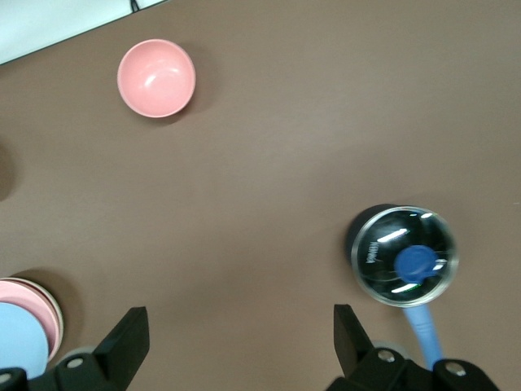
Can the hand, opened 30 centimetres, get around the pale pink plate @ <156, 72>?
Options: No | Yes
Yes
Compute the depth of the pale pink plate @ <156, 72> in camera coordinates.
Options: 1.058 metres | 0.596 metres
0.596 metres
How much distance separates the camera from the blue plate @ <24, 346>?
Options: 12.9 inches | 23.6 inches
23.6 inches
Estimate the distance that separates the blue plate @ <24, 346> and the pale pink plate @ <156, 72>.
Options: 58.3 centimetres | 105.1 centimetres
58.3 centimetres
